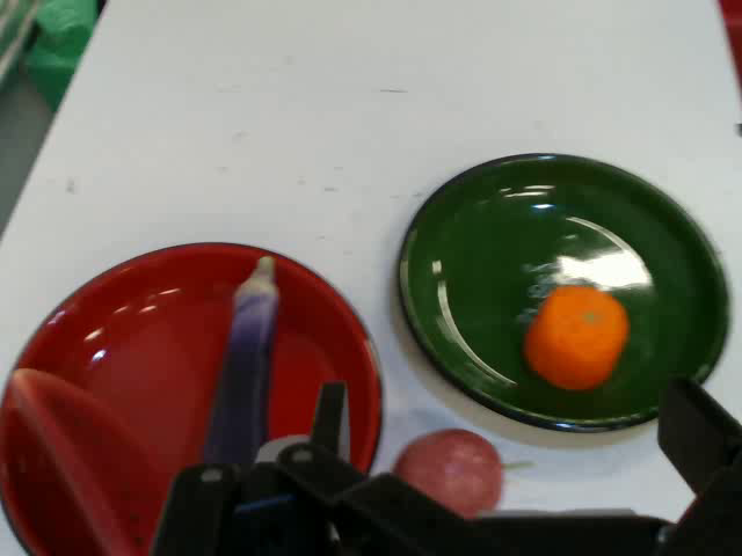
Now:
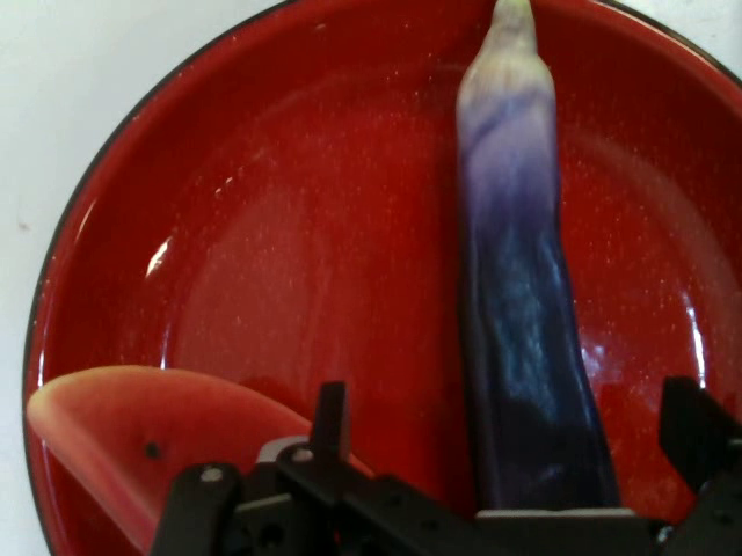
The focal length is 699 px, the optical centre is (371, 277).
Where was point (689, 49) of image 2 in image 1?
[331, 288]
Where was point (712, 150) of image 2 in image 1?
[340, 332]
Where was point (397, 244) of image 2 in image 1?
[202, 362]
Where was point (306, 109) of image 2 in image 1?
[176, 295]
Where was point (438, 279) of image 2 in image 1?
[217, 380]
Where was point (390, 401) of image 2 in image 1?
[176, 435]
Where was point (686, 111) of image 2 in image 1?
[331, 315]
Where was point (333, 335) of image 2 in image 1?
[158, 400]
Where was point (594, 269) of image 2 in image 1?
[290, 384]
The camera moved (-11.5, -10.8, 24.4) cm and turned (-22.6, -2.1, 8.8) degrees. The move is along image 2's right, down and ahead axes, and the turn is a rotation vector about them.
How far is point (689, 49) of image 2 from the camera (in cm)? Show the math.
In image 1: (331, 288)
Lens distortion: small
With the camera's turn undone = (331, 288) rotated by (22.6, 2.1, -8.8) degrees = (335, 5)
Disparity in x = 335 - 689 = -354 px
Pixels from centre = 335 - 371 = -36 px
Depth = (focal length * move right - pixels from centre * move ahead) / disparity = (699 * (-11.5) - (-36) * 24.4) / (-354) = (-8038.5 - (-878.4)) / (-354) = -7160.1 / (-354) = 20.2 cm
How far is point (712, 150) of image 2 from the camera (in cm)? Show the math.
In image 1: (340, 332)
Lens distortion: small
With the camera's turn undone = (340, 332) rotated by (22.6, 2.1, -8.8) degrees = (352, 52)
Disparity in x = 352 - 712 = -360 px
Pixels from centre = 352 - 371 = -19 px
Depth = (focal length * move right - pixels from centre * move ahead) / disparity = (699 * (-11.5) - (-19) * 24.4) / (-360) = (-8038.5 - (-463.6)) / (-360) = -7574.9 / (-360) = 21.0 cm
